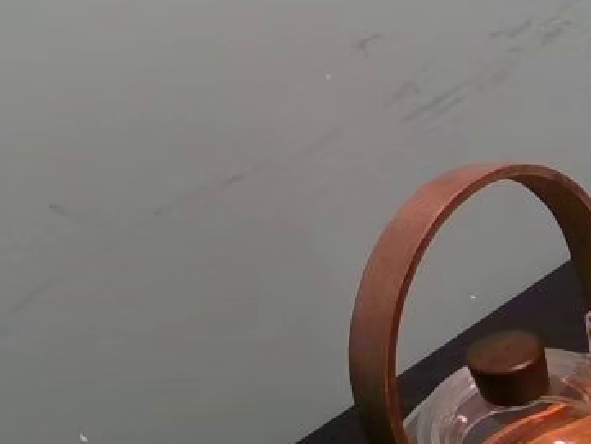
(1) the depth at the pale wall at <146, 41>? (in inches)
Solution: 14.8 in
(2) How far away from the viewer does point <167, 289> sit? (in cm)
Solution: 41.0 cm
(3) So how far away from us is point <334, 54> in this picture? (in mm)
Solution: 416 mm
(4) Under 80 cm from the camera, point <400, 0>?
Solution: yes
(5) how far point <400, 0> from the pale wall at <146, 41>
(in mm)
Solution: 169 mm
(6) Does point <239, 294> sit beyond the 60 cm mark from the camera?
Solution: no
